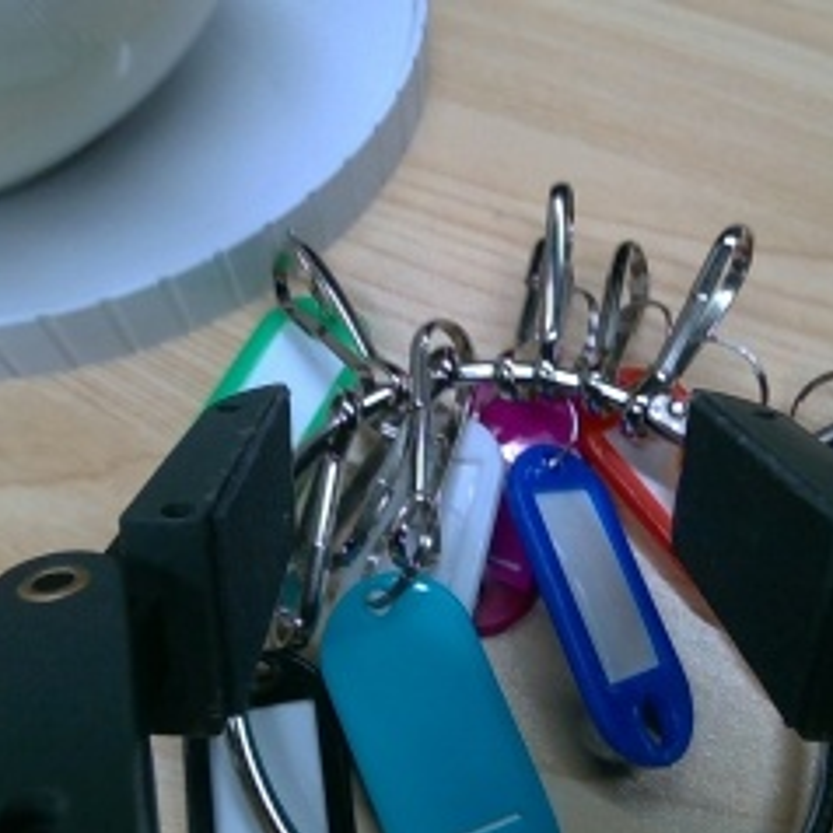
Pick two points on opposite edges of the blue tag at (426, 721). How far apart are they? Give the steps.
Real size ≈ 2.1 cm
Opposite edges: (354, 753), (499, 691)
Size in the image = √((499 − 354)² + (753 − 691)²) = 158 px
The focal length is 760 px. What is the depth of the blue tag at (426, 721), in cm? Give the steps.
Depth = focal length × real size / size in the image = 760 × 2.1 / 158 = 10.1 cm
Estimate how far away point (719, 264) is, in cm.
13.4
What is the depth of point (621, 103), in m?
0.167
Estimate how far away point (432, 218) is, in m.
0.151
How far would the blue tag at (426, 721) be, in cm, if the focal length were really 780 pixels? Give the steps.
Depth = focal length × real size / size in the image = 780 × 2.1 / 158 = 10.4 cm
